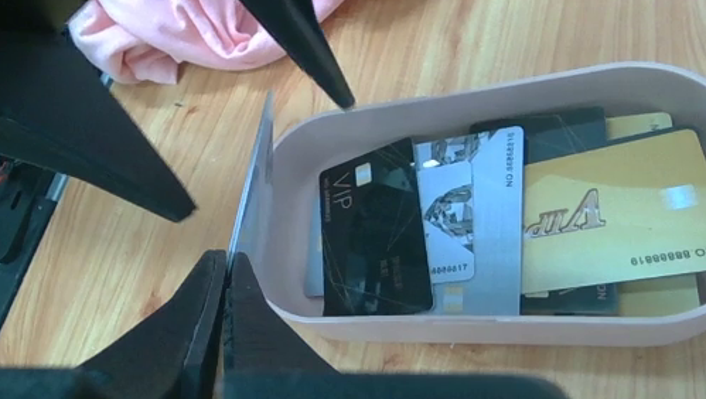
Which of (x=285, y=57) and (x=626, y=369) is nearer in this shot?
(x=626, y=369)

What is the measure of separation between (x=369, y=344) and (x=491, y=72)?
5.85 inches

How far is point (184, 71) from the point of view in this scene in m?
0.41

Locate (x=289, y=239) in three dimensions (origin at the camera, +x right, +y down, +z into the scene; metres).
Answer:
(-0.033, 0.020, 0.304)

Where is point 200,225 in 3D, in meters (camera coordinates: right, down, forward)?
(-0.089, 0.015, 0.345)

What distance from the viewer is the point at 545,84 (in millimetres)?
260

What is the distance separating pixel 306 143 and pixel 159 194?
122mm

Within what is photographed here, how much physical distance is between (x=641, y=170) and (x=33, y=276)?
0.35 metres

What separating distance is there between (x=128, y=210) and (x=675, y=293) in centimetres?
29.0

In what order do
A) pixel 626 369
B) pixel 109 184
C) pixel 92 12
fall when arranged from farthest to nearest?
pixel 92 12
pixel 626 369
pixel 109 184

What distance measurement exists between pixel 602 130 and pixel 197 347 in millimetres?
219

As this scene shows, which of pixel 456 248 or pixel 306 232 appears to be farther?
pixel 306 232

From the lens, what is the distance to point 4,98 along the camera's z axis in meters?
0.15

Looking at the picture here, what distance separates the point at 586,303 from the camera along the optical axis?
0.24m

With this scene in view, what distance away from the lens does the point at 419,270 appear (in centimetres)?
26.9

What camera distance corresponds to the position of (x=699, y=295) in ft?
0.75

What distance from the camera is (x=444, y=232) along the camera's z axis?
10.60 inches

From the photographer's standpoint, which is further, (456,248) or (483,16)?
(483,16)

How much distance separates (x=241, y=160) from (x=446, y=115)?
13.0cm

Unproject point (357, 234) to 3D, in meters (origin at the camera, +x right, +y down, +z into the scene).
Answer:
(0.001, 0.016, 0.294)

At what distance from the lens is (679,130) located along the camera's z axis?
0.813 ft

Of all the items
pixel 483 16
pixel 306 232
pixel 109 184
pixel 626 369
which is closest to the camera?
pixel 109 184

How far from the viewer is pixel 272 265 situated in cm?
28.8
